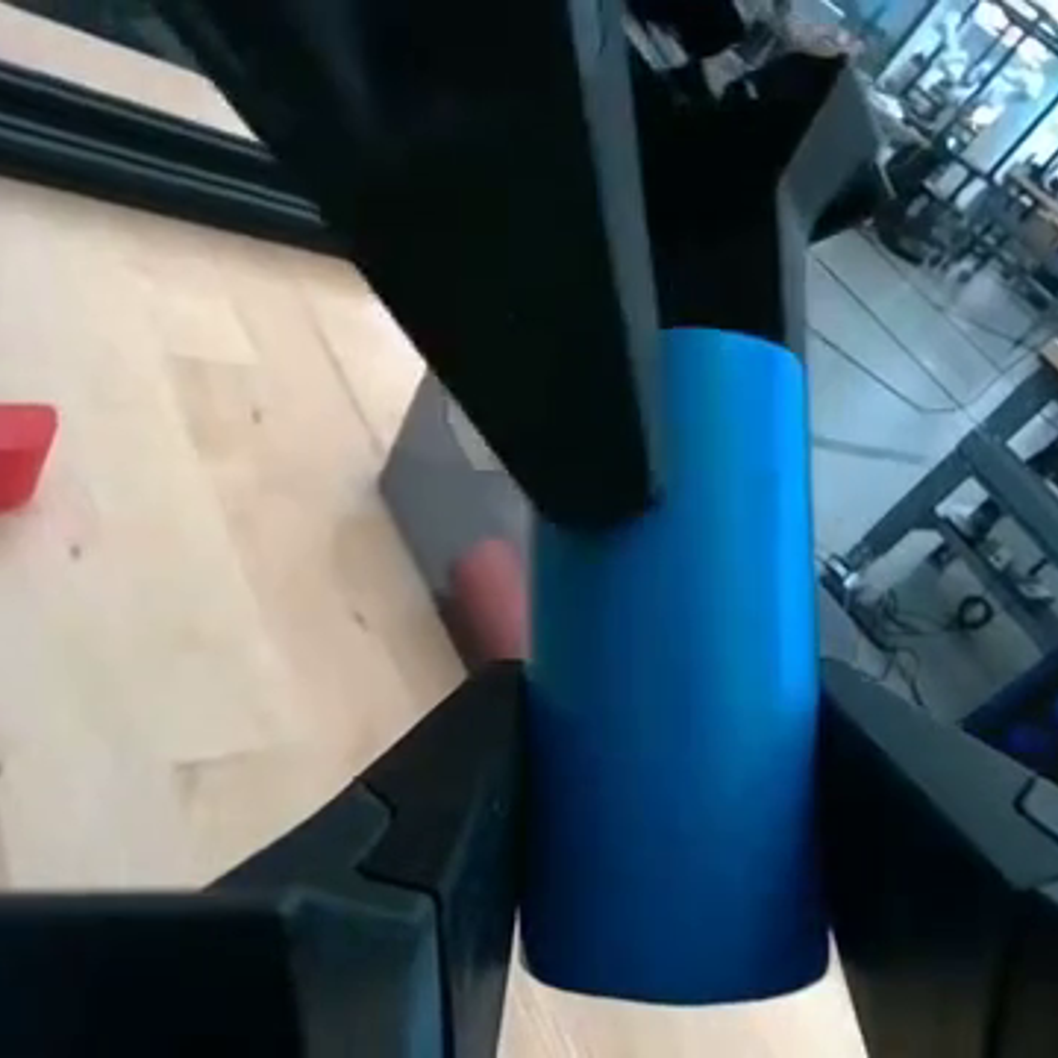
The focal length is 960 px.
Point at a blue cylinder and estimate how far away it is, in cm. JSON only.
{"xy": [668, 897], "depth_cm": 8.3}
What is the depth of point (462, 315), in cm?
8.6
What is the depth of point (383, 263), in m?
0.088
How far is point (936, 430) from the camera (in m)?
3.572
